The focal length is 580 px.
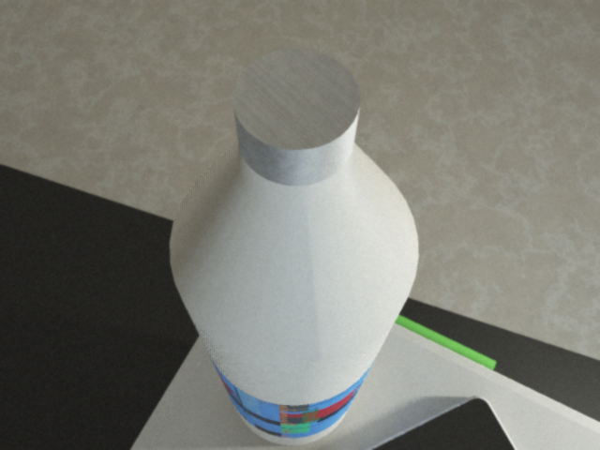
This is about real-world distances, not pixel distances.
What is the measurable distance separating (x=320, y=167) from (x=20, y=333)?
754 millimetres

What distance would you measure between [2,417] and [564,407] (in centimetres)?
64.7

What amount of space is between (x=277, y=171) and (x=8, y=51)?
6.700ft

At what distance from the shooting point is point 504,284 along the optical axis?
1.540 meters

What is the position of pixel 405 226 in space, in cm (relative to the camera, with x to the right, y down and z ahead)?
(3.5, 0.0, 19.6)

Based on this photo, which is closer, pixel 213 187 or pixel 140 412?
pixel 213 187

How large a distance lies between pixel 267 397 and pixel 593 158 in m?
1.737

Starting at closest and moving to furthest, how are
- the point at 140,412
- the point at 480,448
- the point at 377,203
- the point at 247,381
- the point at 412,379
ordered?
the point at 377,203
the point at 247,381
the point at 480,448
the point at 412,379
the point at 140,412

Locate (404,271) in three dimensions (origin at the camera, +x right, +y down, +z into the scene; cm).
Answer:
(3.5, 1.5, 19.4)

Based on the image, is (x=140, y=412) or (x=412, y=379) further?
(x=140, y=412)

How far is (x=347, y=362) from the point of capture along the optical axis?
20.4 centimetres

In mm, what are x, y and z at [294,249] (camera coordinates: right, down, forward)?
(-1, 7, 161)

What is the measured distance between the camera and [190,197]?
19.9cm

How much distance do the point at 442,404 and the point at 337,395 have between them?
17.8cm

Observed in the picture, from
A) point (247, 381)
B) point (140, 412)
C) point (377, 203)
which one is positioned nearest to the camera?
point (377, 203)

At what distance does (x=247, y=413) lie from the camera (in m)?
0.324

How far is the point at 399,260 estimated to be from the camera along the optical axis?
0.190 metres

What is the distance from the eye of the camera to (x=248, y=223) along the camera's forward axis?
16.1 centimetres

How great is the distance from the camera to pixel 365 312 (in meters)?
0.184

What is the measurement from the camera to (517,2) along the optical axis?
6.585 ft

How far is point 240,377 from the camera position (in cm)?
23.0

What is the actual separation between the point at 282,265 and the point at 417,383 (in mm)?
284
